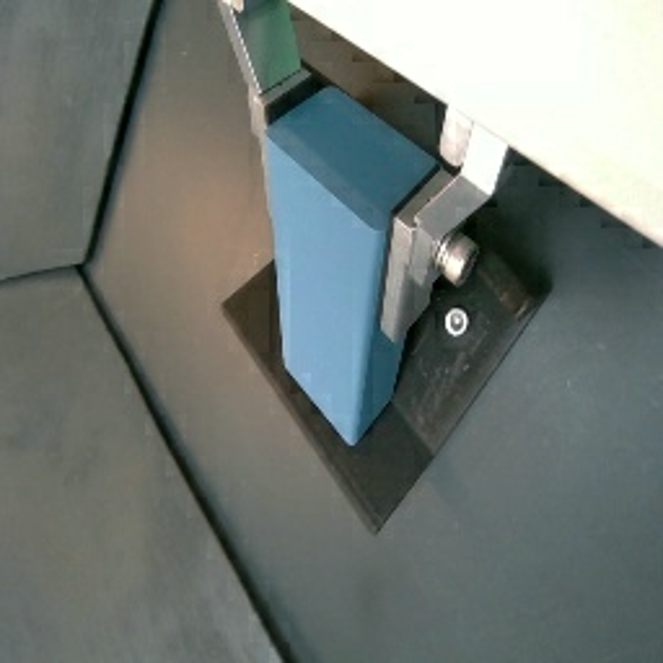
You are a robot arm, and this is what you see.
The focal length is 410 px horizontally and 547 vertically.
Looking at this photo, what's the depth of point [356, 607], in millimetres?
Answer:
233 millimetres
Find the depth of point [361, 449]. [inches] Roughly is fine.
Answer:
8 inches
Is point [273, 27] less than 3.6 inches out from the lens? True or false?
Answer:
false
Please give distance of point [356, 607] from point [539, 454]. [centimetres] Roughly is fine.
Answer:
12 centimetres
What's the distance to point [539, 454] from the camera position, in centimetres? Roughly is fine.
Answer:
17 centimetres
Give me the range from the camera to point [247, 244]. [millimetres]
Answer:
257 millimetres
